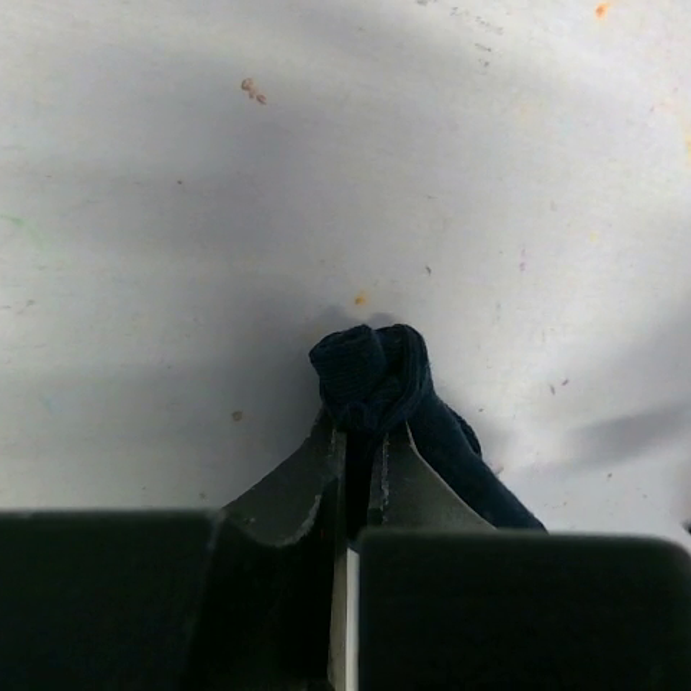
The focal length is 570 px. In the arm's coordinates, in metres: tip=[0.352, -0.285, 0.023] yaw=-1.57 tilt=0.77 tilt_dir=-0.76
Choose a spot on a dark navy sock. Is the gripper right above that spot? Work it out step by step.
Dark navy sock: pixel (373, 373)
Where the gripper would land: (347, 399)
Error right in the picture ≈ -0.002 m
Error up in the picture ≈ 0.014 m
Picture right, in the arm's axes = (cos(yaw), sin(yaw)) = (cos(-1.57), sin(-1.57)) = (0.001, -1.000)
Picture up, in the arm's axes = (-sin(yaw), cos(yaw)) = (1.000, 0.001)
Move = error right × picture right + error up × picture up = -0.002 × (0.001, -1.000) + 0.014 × (1.000, 0.001) = (0.014, 0.002) m
Target = tip + move = (0.352, -0.285) + (0.014, 0.002) = (0.366, -0.283) m
Length of the move = √(0.014² + 0.002²) = 0.014 m
Lined up (within 0.02 m)? 0.014 < 0.02, so yes
